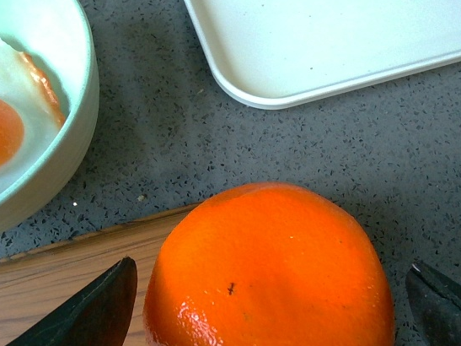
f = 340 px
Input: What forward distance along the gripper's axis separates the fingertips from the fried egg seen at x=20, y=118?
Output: 2.7 inches
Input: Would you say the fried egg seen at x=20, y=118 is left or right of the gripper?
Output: left
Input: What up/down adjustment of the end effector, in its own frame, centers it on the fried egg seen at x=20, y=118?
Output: up: 1.0 inches
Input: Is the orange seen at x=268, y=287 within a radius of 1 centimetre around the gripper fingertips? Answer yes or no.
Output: no
